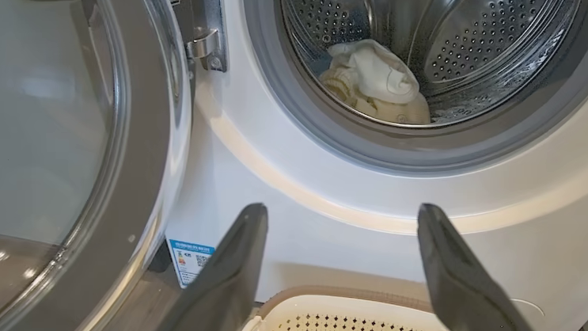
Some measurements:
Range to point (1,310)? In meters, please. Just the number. 0.265
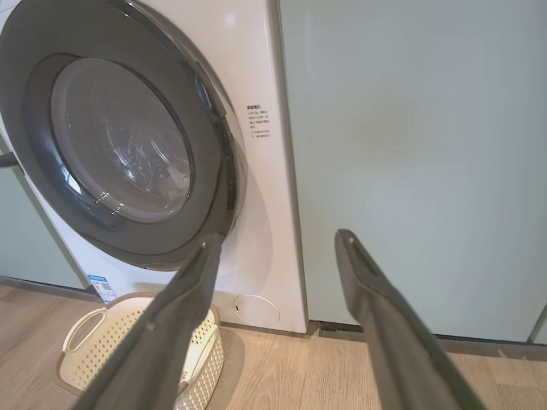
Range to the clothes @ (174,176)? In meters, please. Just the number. 0.492
